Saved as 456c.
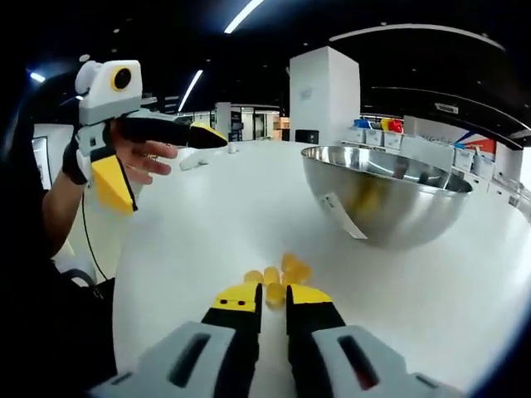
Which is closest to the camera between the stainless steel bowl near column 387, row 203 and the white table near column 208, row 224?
the stainless steel bowl

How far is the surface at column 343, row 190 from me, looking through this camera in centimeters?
11.6 cm

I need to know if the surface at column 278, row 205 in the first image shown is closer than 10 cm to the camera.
no

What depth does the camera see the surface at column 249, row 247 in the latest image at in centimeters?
17.6 cm

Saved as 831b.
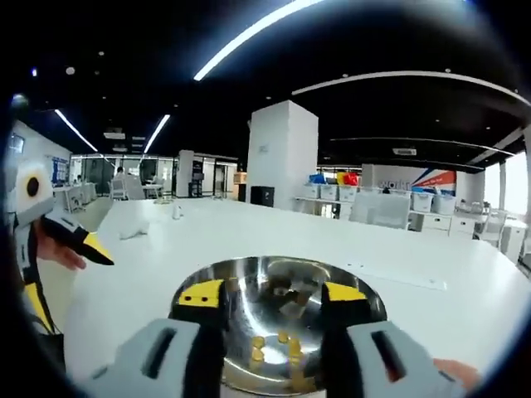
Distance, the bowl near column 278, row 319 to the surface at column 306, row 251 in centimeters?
33.8 cm

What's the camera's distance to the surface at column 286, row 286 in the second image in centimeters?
19.5 cm

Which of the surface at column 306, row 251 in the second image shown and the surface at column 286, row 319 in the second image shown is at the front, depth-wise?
the surface at column 286, row 319 in the second image shown

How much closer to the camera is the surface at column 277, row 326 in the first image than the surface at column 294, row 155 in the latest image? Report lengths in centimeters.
292.3 cm

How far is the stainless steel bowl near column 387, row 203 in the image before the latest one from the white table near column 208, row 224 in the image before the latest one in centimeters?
20.3 cm

